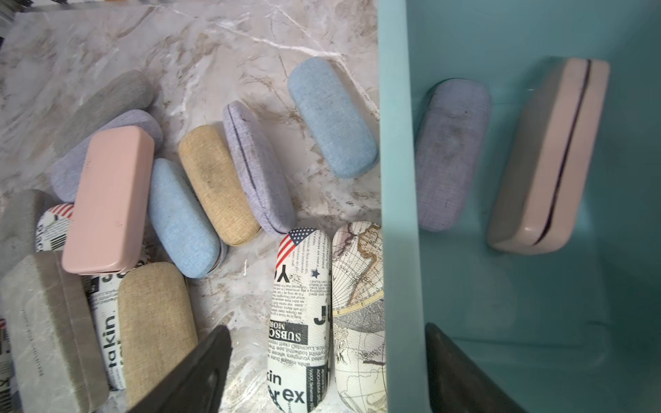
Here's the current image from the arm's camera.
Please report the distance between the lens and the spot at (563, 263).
Approximately 22.0 cm.

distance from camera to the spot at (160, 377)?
Around 22.3 cm.

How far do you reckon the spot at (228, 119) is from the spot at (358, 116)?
Approximately 14.2 cm.

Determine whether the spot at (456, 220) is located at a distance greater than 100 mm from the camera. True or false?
true

